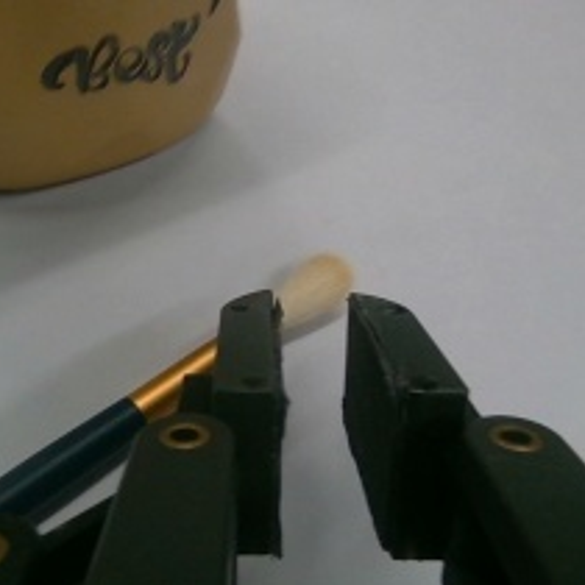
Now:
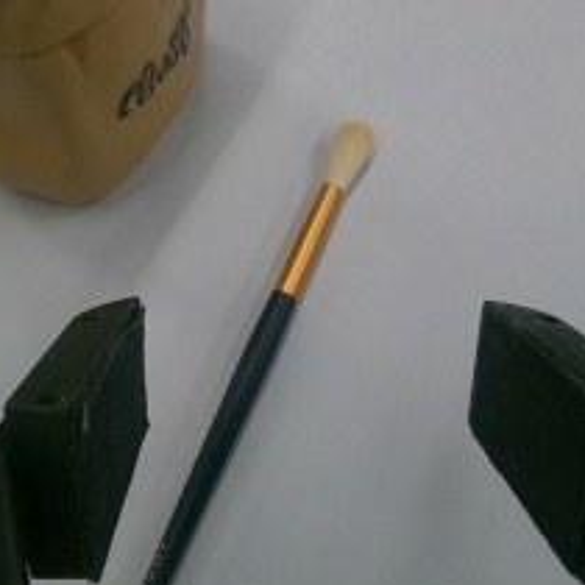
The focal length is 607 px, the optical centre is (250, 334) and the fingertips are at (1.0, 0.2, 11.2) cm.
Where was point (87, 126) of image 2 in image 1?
out of view
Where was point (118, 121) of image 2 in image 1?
[42, 89]
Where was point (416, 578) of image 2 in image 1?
out of view
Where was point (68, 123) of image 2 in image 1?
out of view
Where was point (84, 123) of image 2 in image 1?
out of view
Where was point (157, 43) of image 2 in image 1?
[130, 25]
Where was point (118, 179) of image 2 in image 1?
[24, 183]
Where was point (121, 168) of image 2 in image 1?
[29, 163]
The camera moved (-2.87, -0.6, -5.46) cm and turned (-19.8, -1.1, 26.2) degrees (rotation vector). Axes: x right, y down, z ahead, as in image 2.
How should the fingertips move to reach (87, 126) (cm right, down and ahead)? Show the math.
Match in image 1: out of view, so can't triangulate
Depth ≈ 14.3 cm
Right of the camera = (x - centre x) * depth / focal length = (87 - 250) * 14.3 / 607 = -3.8 cm
Down from the camera = (y - centre y) * depth / focal length = (126 - 334) * 14.3 / 607 = -4.9 cm
Offset = (right, down, depth) - fingertips = (-3.8, -4.9, 14.3) - (1.0, 0.2, 11.2) = (-4.8, -5.1, 3.1) cm
Between the fingers? no
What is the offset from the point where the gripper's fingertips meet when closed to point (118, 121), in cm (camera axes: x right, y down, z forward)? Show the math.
Match in image 1: (42, 89)
Lens distortion: small
With the camera's turn undone = (42, 89) rotated by (19.8, 1.1, -26.2) degrees = (-140, -42)
Parallax in x = -140 - 118 = -258 px
Pixels from centre = -140 - 250 = -390 px
Depth = (focal length * move right - pixels from centre * move ahead) / parallax = (607 * (-2.87) - (-390) * (-5.46)) / (-258) = (-1742.09 - 2129.4) / (-258) = -3871.49 / (-258) = 15.0 cm
Right of the camera = (x - centre x) * depth / focal length = (118 - 250) * 15.0 / 607 = -3.3 cm
Down from the camera = (y - centre y) * depth / focal length = (121 - 334) * 15.0 / 607 = -5.3 cm
Offset = (right, down, depth) - fingertips = (-3.3, -5.3, 15.0) - (1.0, 0.2, 11.2) = (-4.3, -5.5, 3.8) cm
Between the fingers? no
